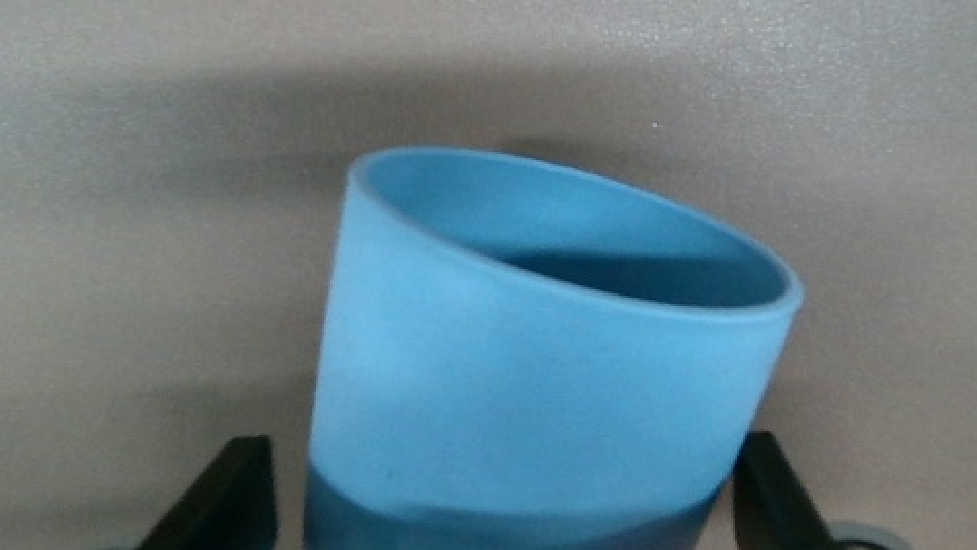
Aligning the claw with the light-blue cup located at (555, 341) in the tool frame takes 1.0 centimeters to the right and 4.3 centimeters up.
